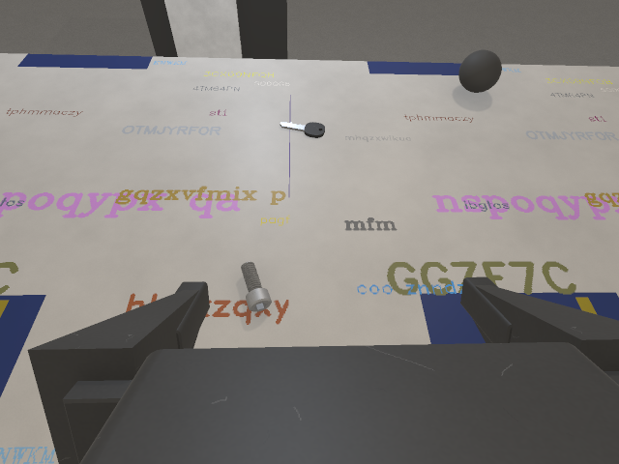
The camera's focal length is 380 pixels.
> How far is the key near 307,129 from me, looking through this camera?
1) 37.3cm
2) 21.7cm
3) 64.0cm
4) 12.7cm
1) 37.3cm
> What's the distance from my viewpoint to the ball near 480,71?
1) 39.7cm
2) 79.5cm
1) 39.7cm
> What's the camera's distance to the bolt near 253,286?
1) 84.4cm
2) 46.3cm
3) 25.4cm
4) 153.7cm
3) 25.4cm
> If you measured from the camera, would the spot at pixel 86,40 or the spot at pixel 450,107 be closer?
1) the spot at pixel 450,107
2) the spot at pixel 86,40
1) the spot at pixel 450,107
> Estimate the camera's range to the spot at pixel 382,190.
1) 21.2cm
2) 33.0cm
2) 33.0cm
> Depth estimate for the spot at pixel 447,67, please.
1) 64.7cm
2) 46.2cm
2) 46.2cm
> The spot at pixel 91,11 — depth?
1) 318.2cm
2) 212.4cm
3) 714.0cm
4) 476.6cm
2) 212.4cm
